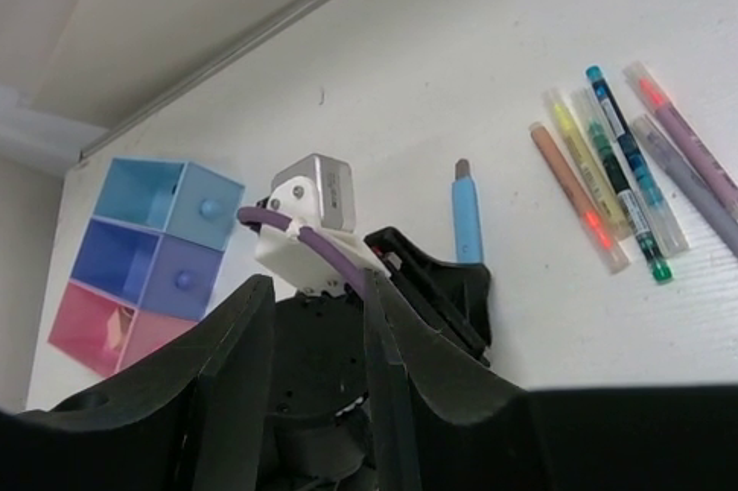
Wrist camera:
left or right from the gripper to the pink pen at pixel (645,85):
Right.
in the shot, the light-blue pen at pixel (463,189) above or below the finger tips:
Above.
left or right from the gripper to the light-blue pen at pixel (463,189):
Right.
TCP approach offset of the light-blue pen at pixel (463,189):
21.7 cm.
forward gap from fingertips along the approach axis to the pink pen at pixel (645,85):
22.3 cm.
